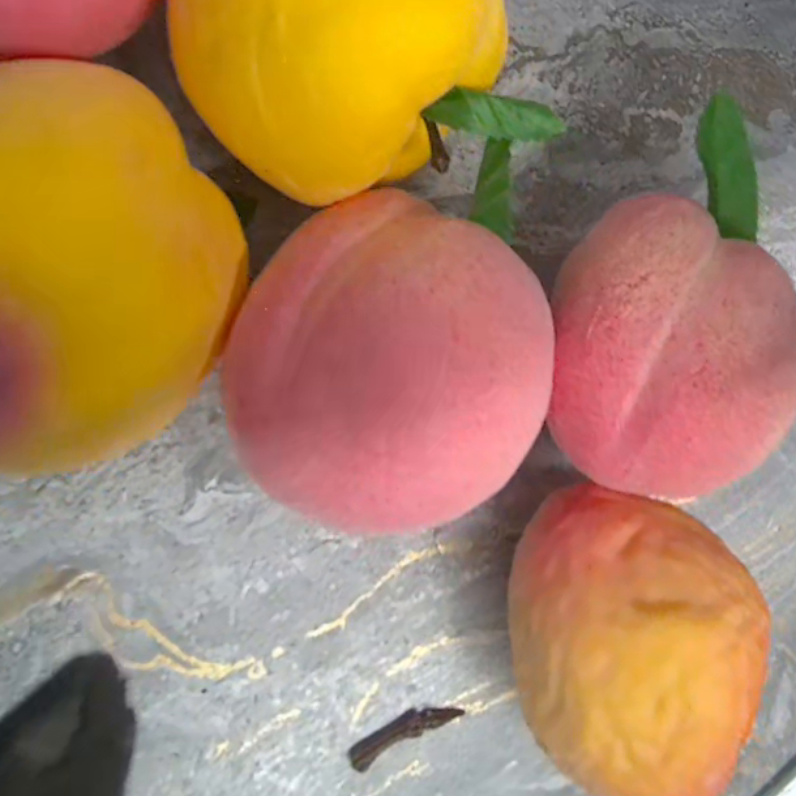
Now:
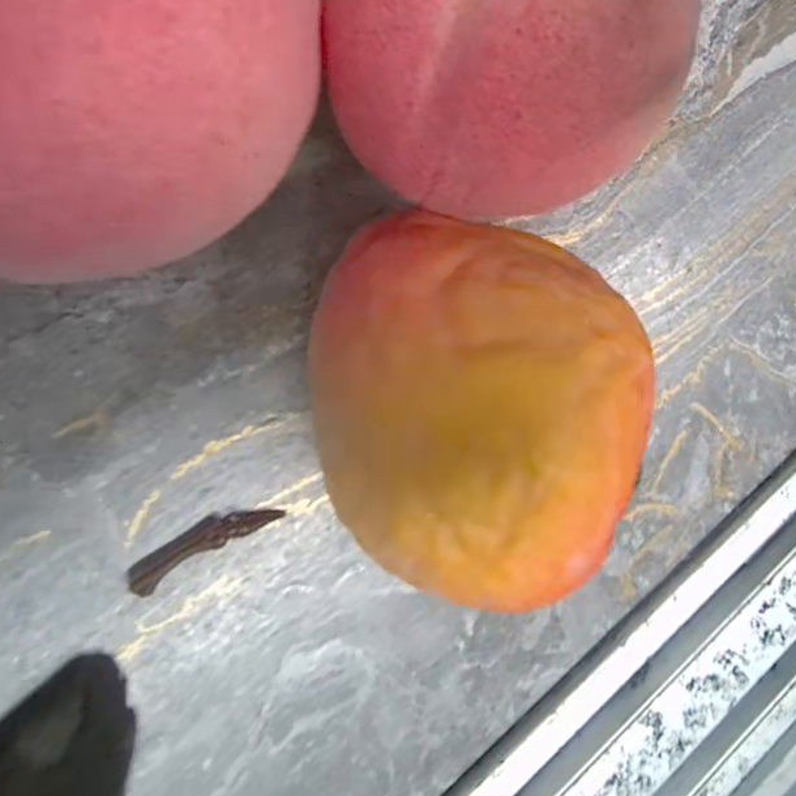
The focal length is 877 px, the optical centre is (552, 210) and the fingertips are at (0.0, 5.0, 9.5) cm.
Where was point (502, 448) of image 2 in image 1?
[666, 684]
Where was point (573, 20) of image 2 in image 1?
[731, 377]
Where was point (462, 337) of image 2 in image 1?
[639, 594]
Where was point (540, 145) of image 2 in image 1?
[701, 458]
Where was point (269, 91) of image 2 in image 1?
[535, 422]
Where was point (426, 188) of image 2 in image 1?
[614, 478]
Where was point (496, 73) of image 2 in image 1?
[677, 411]
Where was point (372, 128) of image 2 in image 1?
[584, 436]
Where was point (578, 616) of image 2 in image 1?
out of view
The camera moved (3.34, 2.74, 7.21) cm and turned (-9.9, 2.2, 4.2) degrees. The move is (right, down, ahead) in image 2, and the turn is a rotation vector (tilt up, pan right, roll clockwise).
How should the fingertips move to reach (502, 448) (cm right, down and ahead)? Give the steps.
In image 1: (666, 684)
Lens distortion: small
Without the rotation = (666, 684) rotated by (9.9, -2.2, -4.2) degrees = (651, 494)
Disparity in x = 651 − 502 = 149 px
Pixels from centre = 651 − 552 = 99 px
Depth = (focal length × move right − pixels from centre × move ahead) / disparity = (877 × 3.34 − 99 × 7.21) / 149 = (2929.18 − 713.79) / 149 = 2215.39 / 149 = 14.9 cm
Right of the camera ≈ -0.9 cm
Down from the camera ≈ 3.8 cm
From the fingertips = (right, down, depth) − fingertips = (-0.9, 3.8, 14.9) − (0.0, 5.0, 9.5) = (-0.9, -1.2, 5.4) cm
Between the fingers? no
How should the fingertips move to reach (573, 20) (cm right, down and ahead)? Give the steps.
In image 1: (731, 377)
Lens distortion: small, but non-square pixels can throw off triangulation
Estimated depth ≈ 14.6 cm
Right of the camera ≈ 0.3 cm
Down from the camera ≈ -3.0 cm
From the fingertips = (right, down, depth) − fingertips = (0.3, -3.0, 14.6) − (0.0, 5.0, 9.5) = (0.3, -8.0, 5.1) cm
Between the fingers? no
